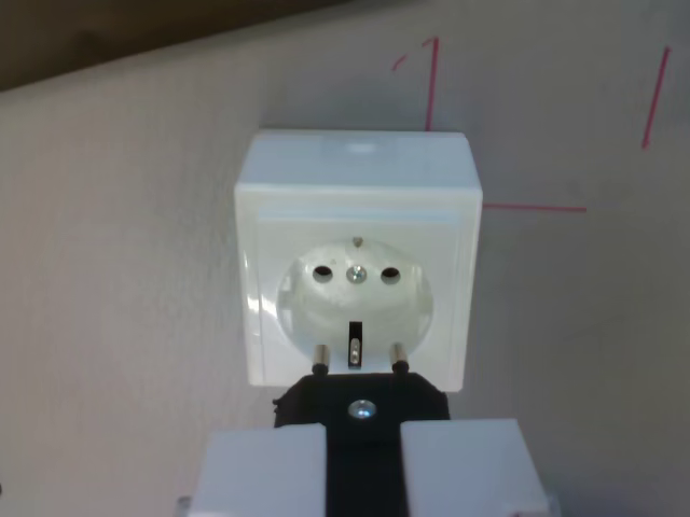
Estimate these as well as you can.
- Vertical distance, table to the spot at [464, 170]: 3.5 cm
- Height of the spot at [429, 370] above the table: 4.8 cm
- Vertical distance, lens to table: 19.2 cm
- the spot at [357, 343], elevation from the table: 4.3 cm
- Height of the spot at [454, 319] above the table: 4.6 cm
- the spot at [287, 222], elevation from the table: 4.9 cm
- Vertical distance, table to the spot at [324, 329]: 3.8 cm
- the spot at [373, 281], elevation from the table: 3.4 cm
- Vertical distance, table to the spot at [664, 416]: 0.0 cm
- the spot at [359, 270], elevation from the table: 3.4 cm
